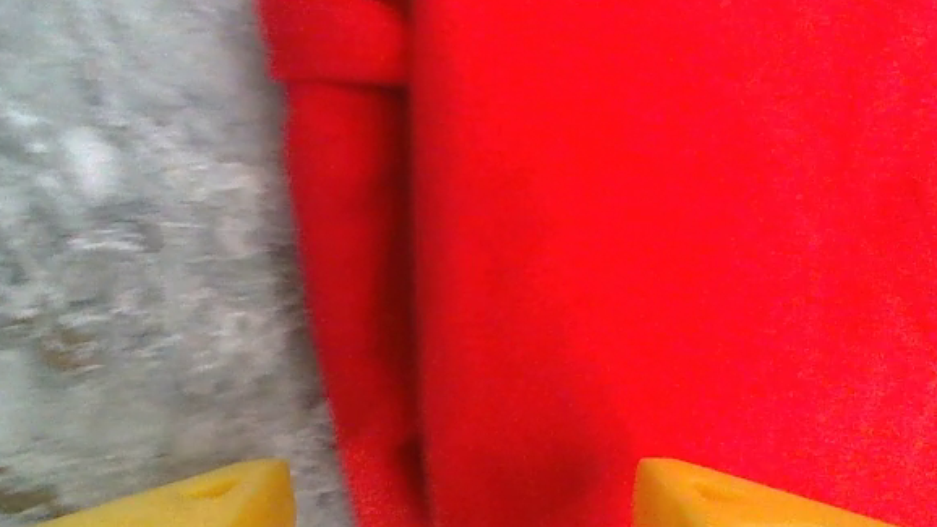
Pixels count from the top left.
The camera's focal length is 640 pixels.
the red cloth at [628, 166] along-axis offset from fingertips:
44 mm
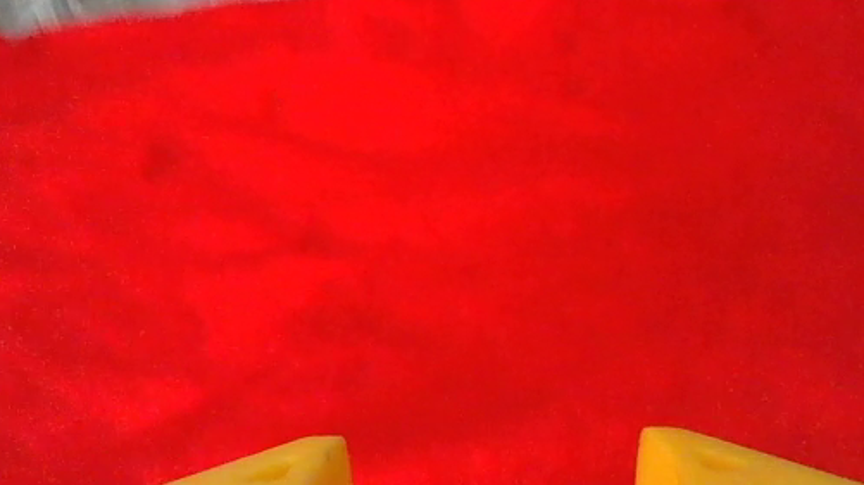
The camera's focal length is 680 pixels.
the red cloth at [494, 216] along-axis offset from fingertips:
107 mm
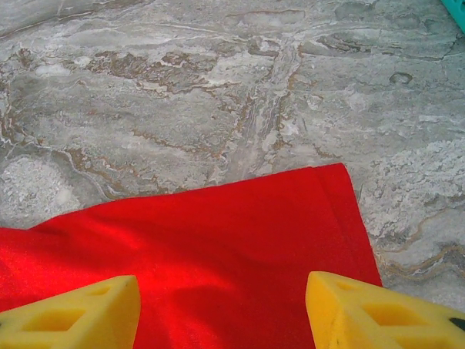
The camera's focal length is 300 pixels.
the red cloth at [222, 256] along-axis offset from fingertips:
68 mm
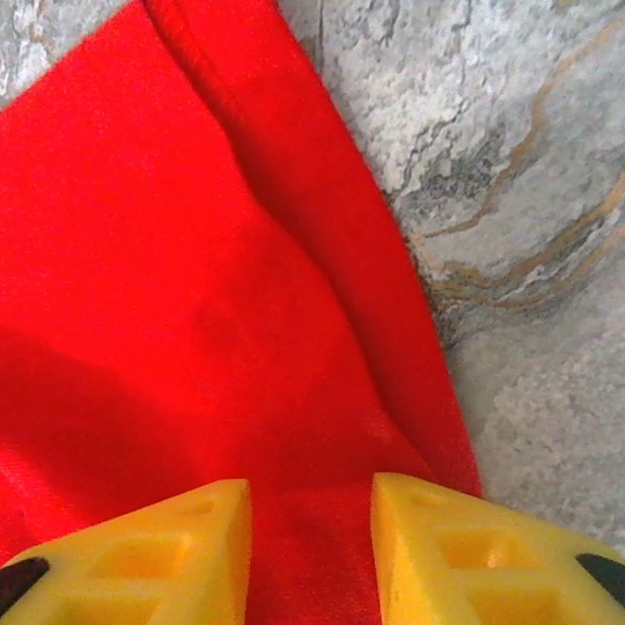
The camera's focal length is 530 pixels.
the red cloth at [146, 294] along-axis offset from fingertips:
21 mm
